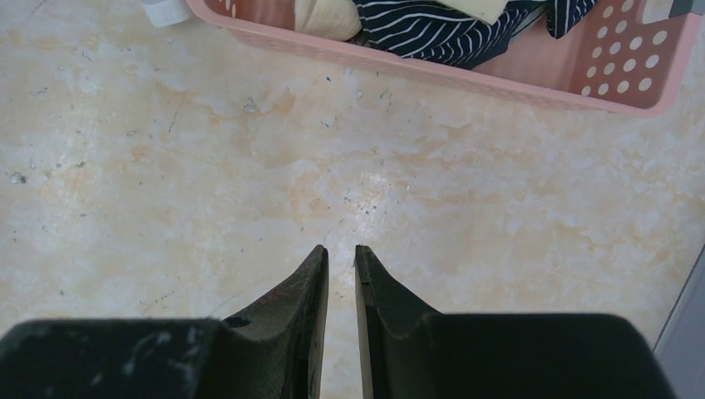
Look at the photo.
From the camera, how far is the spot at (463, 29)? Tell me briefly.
The spot at (463, 29) has a depth from the camera of 195 mm.
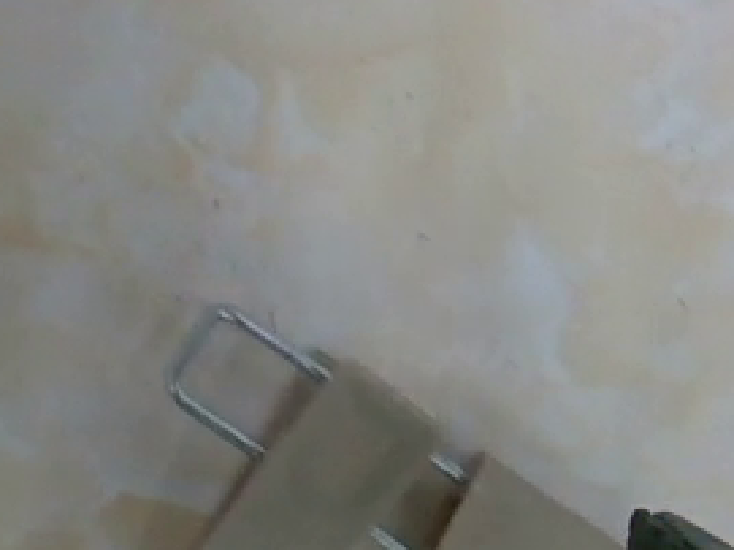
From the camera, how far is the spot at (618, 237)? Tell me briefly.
The spot at (618, 237) has a depth from the camera of 226 mm.
